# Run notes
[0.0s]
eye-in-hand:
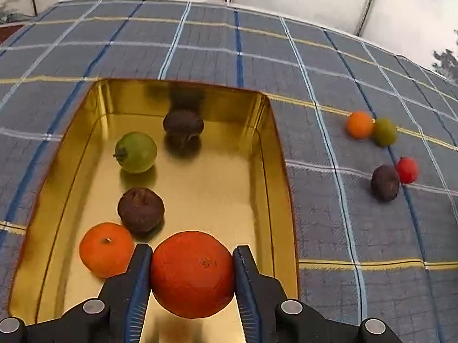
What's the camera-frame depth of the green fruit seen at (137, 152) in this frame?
9.2 inches.

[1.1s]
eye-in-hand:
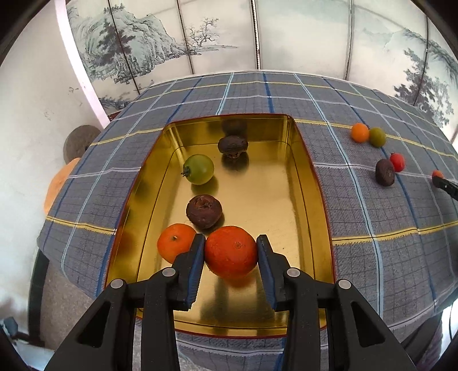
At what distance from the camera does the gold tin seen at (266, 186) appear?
8.0 inches.

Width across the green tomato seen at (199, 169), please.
1.4 inches.

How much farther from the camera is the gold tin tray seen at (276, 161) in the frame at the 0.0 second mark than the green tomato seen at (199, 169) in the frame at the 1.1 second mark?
1.4 inches.

